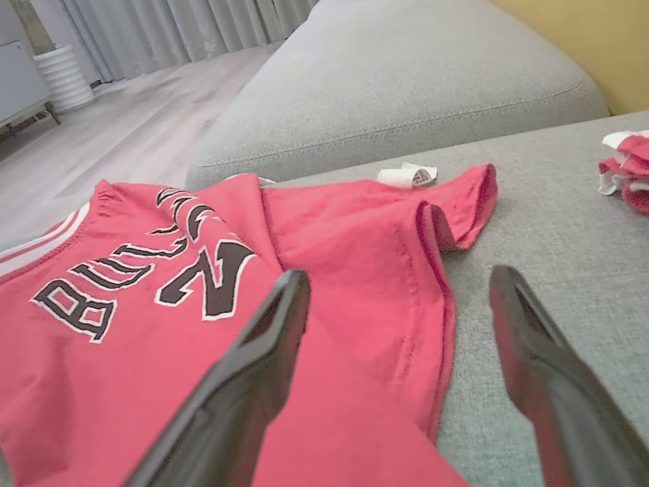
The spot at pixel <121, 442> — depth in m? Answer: 0.184
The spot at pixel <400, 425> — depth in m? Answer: 0.146
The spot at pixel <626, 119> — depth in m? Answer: 0.320
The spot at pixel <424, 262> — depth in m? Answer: 0.192
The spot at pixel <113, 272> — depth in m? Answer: 0.299
